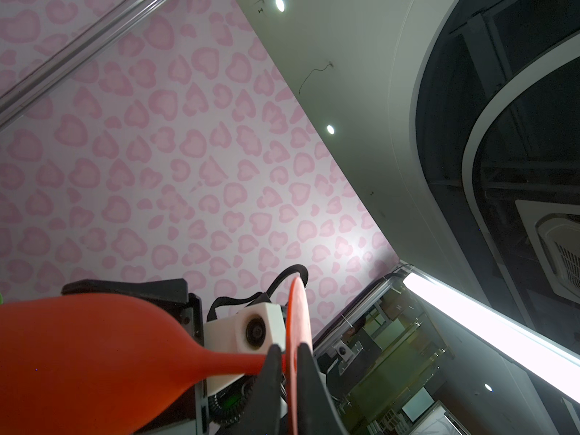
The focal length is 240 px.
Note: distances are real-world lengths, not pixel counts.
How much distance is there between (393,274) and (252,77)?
74.7 centimetres

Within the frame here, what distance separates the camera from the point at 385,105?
2102 mm

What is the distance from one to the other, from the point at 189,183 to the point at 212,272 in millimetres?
262

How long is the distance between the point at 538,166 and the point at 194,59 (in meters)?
2.188

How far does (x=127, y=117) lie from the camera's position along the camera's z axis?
0.619 metres

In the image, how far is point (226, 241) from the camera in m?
0.746

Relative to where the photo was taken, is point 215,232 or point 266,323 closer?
point 266,323

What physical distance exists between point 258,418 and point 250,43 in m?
0.782

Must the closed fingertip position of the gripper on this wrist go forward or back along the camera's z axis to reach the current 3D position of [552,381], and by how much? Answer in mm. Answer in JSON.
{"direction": "forward", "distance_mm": 347}

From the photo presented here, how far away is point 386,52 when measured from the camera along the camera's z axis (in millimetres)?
1770

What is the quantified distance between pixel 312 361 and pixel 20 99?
0.813m

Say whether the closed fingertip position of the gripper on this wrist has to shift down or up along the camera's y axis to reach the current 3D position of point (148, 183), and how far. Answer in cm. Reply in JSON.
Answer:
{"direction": "up", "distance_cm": 13.6}

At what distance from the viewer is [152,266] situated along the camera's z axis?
70.1cm

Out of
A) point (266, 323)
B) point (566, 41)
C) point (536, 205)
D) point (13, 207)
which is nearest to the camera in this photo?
point (266, 323)

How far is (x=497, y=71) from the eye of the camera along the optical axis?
172.8 centimetres

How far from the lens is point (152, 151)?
2.127 feet

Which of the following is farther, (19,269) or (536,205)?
(536,205)

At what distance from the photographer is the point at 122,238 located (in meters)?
0.668

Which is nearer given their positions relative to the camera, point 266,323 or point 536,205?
point 266,323

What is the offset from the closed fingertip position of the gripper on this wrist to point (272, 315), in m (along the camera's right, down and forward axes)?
(-0.011, 0.017, 0.087)

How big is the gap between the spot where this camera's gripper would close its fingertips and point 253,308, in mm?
99

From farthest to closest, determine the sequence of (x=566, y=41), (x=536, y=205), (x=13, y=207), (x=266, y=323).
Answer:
(x=536, y=205) → (x=566, y=41) → (x=13, y=207) → (x=266, y=323)

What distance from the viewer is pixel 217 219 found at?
728 millimetres

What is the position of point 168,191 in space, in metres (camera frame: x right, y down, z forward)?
(-0.342, -0.068, 0.678)

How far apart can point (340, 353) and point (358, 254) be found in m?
0.328

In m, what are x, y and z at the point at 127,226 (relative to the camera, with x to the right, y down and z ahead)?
(-0.448, 0.024, 0.666)

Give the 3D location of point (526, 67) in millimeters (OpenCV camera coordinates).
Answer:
(1131, -668, 1176)
